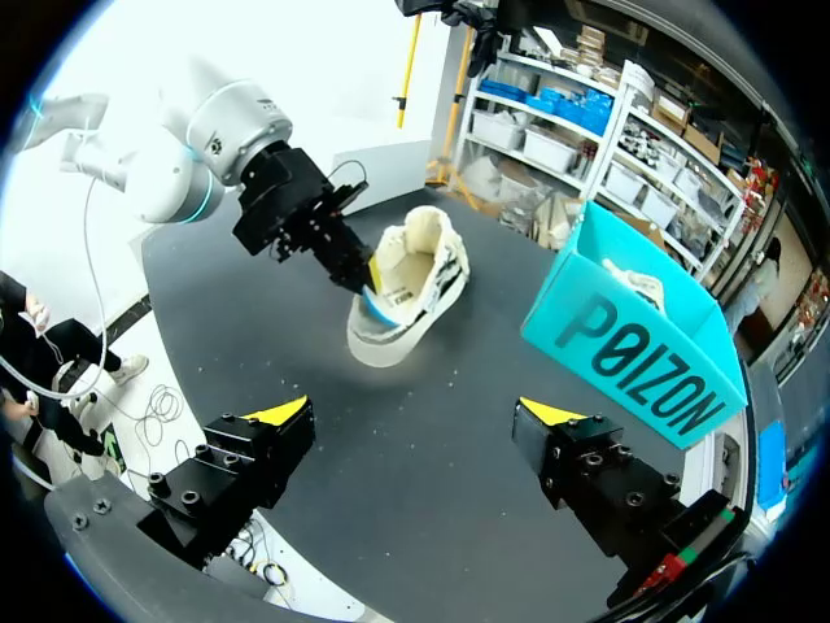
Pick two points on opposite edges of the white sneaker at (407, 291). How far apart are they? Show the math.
True size: about 19.4 cm
Opposite edges: (371, 365), (446, 215)
Size in pixels = sqrt((446 - 371)^2 + (365 - 215)^2) = 168 px
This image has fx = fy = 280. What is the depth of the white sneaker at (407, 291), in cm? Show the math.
Distance = focal length * true size / size in pixels = 280 * 19.4 / 168 = 32.3 cm
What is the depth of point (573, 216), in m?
1.690
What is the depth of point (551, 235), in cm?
163.3
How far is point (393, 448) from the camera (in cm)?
25.0
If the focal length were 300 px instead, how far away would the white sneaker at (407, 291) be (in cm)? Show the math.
Distance = focal length * true size / size in pixels = 300 * 19.4 / 168 = 34.6 cm
